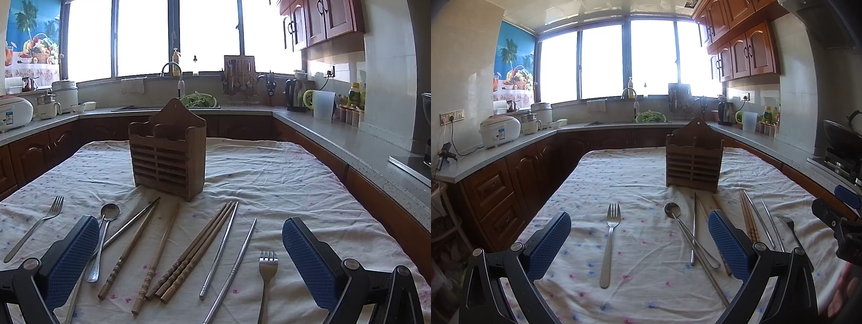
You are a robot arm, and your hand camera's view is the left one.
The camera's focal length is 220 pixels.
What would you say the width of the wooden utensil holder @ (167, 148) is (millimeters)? Around 158 millimeters
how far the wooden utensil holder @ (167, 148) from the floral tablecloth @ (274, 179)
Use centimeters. Around 25.8 centimeters
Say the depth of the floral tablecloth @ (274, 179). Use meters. Around 0.480 meters
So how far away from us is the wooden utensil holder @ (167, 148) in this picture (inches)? Around 15.8 inches
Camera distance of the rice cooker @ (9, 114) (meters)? Around 1.014 meters
